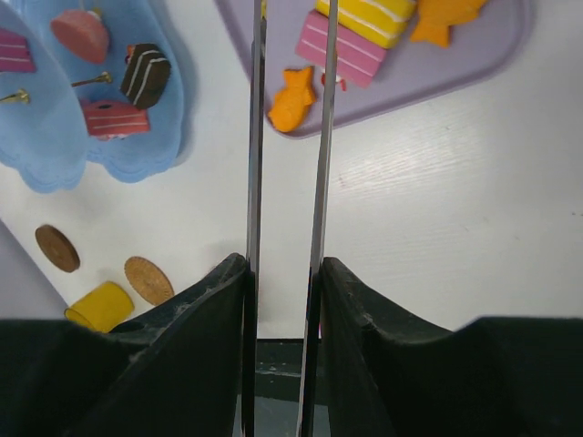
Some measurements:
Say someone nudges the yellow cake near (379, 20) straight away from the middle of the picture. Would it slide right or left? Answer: Right
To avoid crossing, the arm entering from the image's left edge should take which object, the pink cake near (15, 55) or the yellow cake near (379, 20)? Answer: The pink cake
